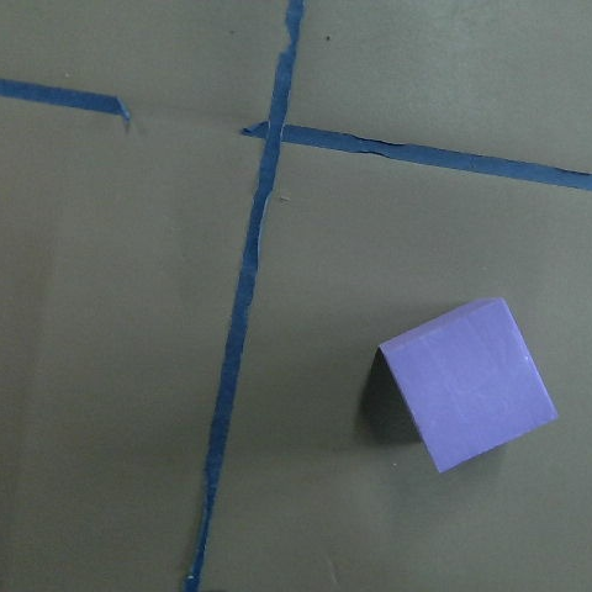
open gripper how much for the purple block located at (464, 369)? Answer in centimeters. Answer in JSON. Answer: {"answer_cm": 5.9}
Depth to the purple block located at (464, 369), please. Answer in centimeters. Answer in JSON. Answer: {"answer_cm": 25.8}
